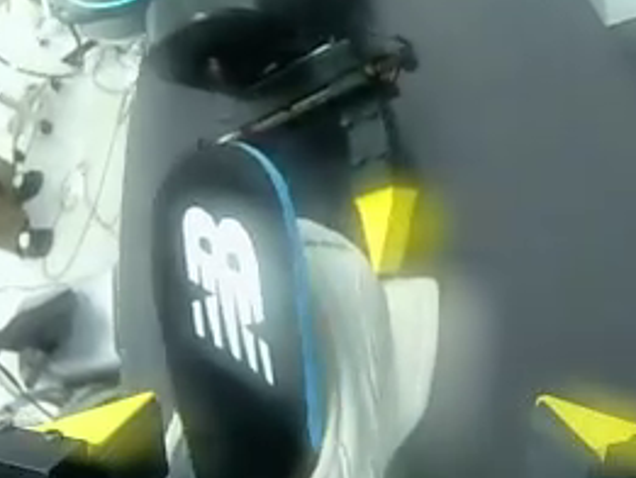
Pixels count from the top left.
Q: The surface at (571, 45) from the surface at (201, 140), distance?
Options: 10.4 in | 5.1 in | 7.3 in
A: 10.4 in
Q: Quick one: the surface at (201, 140) nearer the lens than the surface at (320, 342)?
Options: Yes | No
A: No
Q: Guess how far the surface at (571, 45) is from the lens.
Options: 3.1 in | 1.8 in | 5.6 in | 9.9 in
A: 9.9 in
Q: Distance from camera to the surface at (283, 128): does it exceed 20 in?
Options: No | Yes
A: No
Q: Length of the straight line joining the surface at (320, 342) and the surface at (164, 86)?
Options: 7.6 in | 12.8 in | 21.4 in
A: 12.8 in
Q: depth from camera for the surface at (69, 59)
Options: 168.5 in | 83.7 in
A: 83.7 in
Q: How far would I have to move to get from the surface at (283, 128) to the surface at (69, 59) in a straight line?
Options: 292.0 in | 163.3 in | 522.2 in | 91.3 in
A: 91.3 in
Q: please estimate depth for the surface at (283, 81)
Options: 3.5 in | 10.2 in | 17.4 in | 6.0 in
A: 10.2 in
